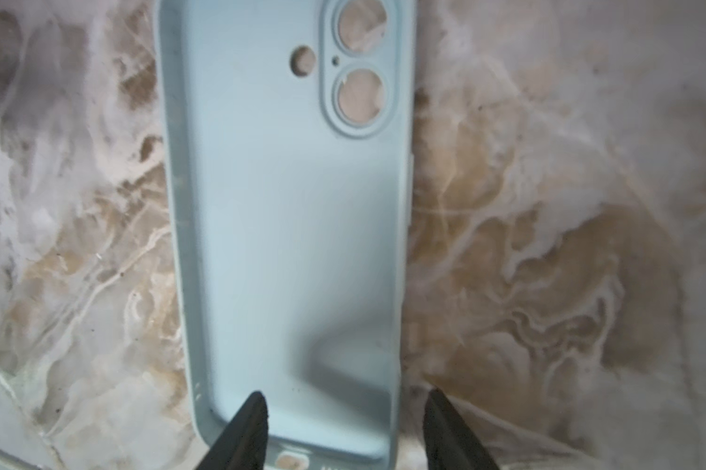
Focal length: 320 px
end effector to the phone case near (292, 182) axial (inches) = 1.3
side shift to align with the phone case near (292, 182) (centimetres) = 1.6 left
